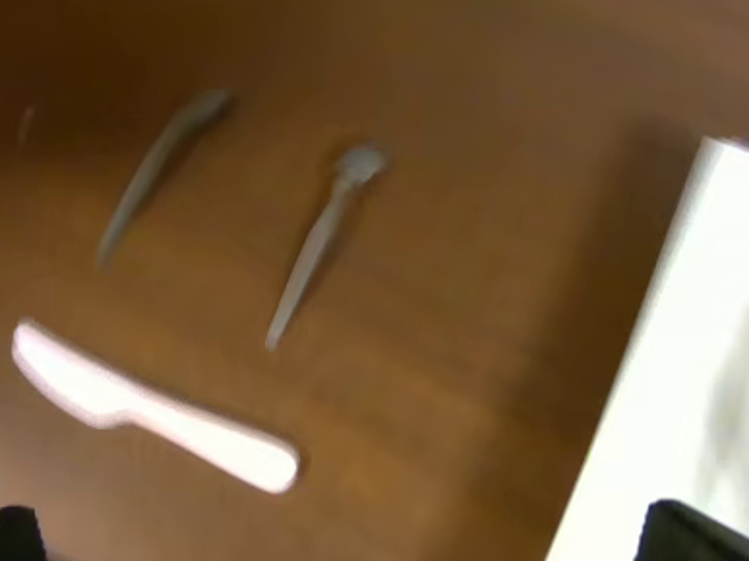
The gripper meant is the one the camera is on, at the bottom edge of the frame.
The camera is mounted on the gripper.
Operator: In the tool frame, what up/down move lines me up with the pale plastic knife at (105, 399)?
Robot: down 11.8 centimeters
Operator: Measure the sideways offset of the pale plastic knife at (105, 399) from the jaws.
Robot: left 13.0 centimeters
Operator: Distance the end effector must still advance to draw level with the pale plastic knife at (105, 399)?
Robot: 21.3 centimeters
